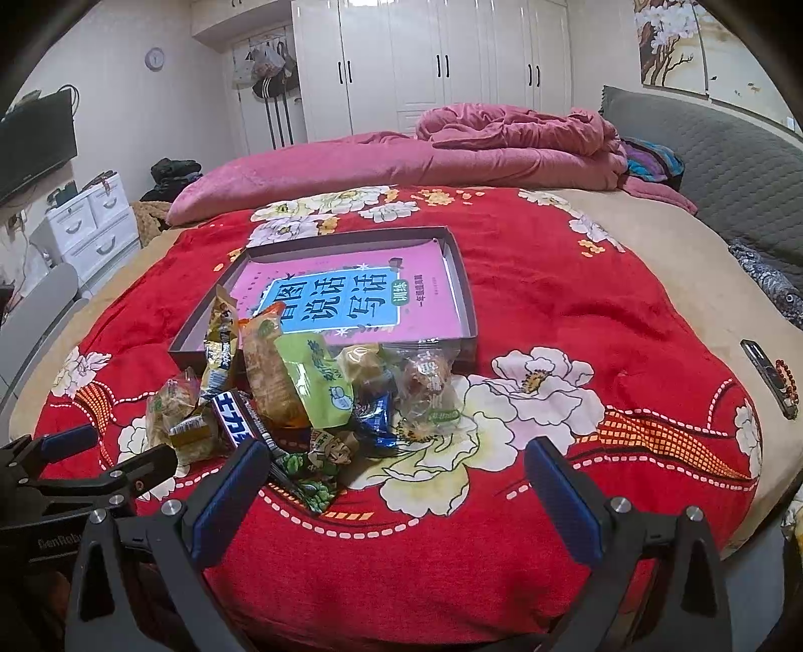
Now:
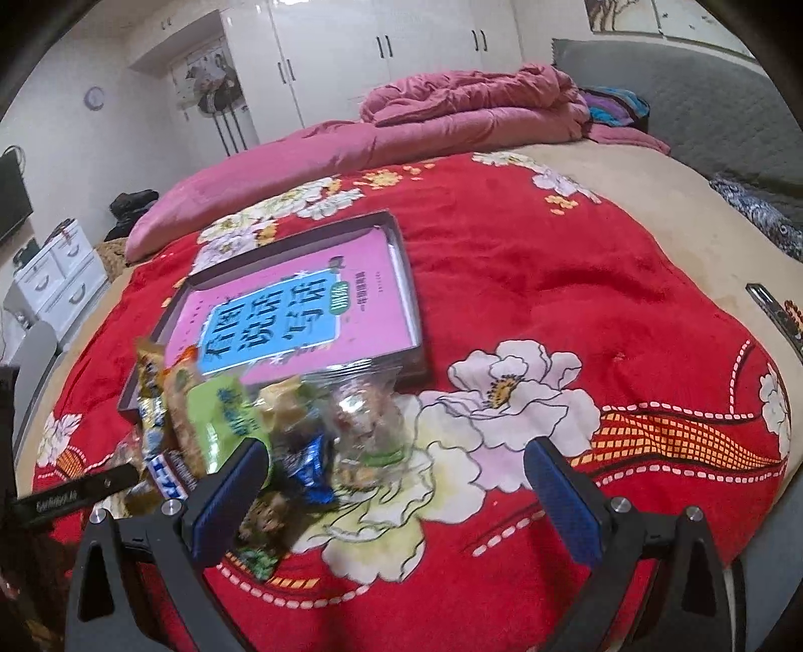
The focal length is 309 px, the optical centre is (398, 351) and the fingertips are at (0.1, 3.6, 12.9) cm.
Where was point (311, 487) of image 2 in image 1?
[378, 433]
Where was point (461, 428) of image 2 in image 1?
[500, 404]
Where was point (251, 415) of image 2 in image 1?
[334, 367]
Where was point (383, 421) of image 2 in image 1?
[447, 385]
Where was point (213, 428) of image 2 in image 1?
[304, 369]
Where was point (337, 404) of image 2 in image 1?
[414, 367]
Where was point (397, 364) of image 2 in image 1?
[457, 347]
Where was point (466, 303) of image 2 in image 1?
[506, 315]
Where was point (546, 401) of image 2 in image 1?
[566, 392]
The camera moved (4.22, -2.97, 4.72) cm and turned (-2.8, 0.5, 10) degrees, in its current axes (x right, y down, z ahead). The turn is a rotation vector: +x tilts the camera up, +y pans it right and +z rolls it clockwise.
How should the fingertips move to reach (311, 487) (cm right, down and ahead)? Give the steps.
Match in image 1: (378, 433)
Lens distortion: too large to triangulate
Depth ≈ 15.5 cm
Right of the camera ≈ -4.8 cm
Down from the camera ≈ 7.6 cm
Offset = (right, down, depth) − fingertips = (-4.8, 7.6, 15.5) − (0.1, 3.6, 12.9) = (-4.9, 4.0, 2.6) cm
Would the fingertips close on that exact spot? no
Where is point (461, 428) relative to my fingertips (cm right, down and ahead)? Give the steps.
Match in image 1: (500, 404)
Lens distortion: small
With the camera's turn undone = (500, 404) rotated by (2.8, -0.5, -10) degrees = (503, 370)
Parallax in y = 370 − 428 = -58 px
Pixels from centre = 370 − 351 = 19 px
Depth = (focal length × move down − pixels from centre × move ahead) ÷ parallax = (309 × (-2.97) − 19 × 4.72) ÷ (-58) = (-917.73 − 89.68) ÷ (-58) = -1007.41 ÷ (-58) = 17.4 cm
Right of the camera ≈ 3.7 cm
Down from the camera ≈ 4.5 cm
Offset = (right, down, depth) − fingertips = (3.7, 4.5, 17.4) − (0.1, 3.6, 12.9) = (3.6, 0.9, 4.5) cm
Would the fingertips close on that exact spot? no
